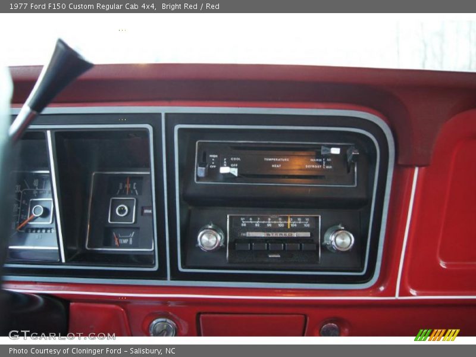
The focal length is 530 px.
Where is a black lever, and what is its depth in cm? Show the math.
Position in the image: (50, 85)
Opposite edges: (11, 138), (75, 52)
Size in pixels = sqrt((75 - 11)^2 + (138 - 52)^2) = 107 px
Actual size: about 8.6 cm
Distance = focal length * actual size / size in pixels = 530 * 8.6 / 107 = 42.6 cm
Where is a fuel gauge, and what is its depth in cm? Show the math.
Position in the image: (125, 185)
Opposite edges: (108, 185), (141, 185)
Size in pixels = 141 - 108 = 33 px
Actual size: about 4.1 cm
Distance = focal length * actual size / size in pixels = 530 * 4.1 / 33 = 65.8 cm
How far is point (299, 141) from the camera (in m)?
0.59
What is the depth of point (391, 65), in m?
0.51
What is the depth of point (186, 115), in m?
0.57
